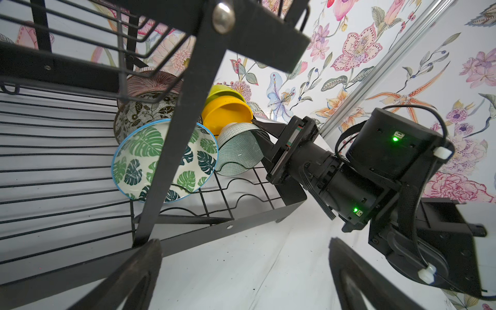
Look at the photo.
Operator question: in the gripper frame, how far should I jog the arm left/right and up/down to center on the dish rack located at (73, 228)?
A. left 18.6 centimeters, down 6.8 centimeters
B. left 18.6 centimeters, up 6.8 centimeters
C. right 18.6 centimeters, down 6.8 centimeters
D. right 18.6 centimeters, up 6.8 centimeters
A

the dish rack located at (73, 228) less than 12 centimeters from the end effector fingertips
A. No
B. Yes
A

